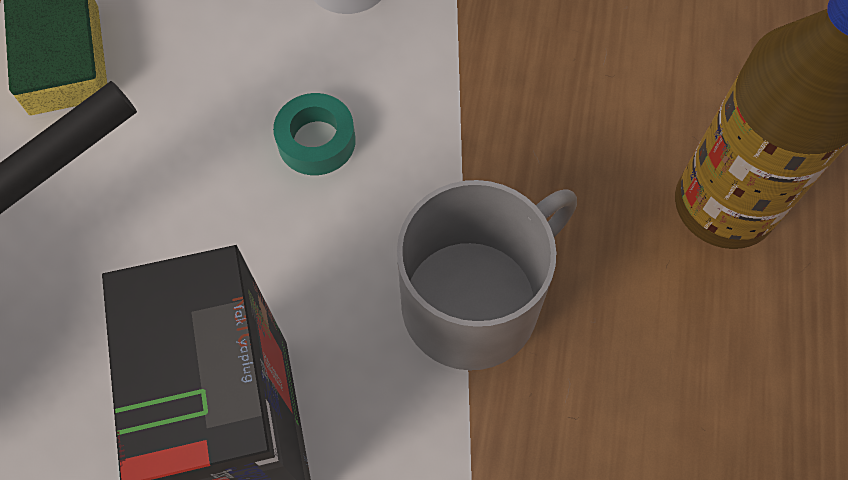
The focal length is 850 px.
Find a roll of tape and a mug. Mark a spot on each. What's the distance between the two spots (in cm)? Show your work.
Roll of tape: pixel (307, 114), depth ≈ 59.1 cm
Mug: pixel (477, 270), depth ≈ 55.0 cm
Gap across the image ≈ 15.7 cm
Depth gap = 59.1 - 55.0 = 4.1 cm
Distance = √(gap across the image² + depth gap²) = √(15.7² + 4.1²) = 16.2 cm
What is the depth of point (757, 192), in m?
0.49
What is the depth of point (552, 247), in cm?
46.8
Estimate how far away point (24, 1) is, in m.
0.61
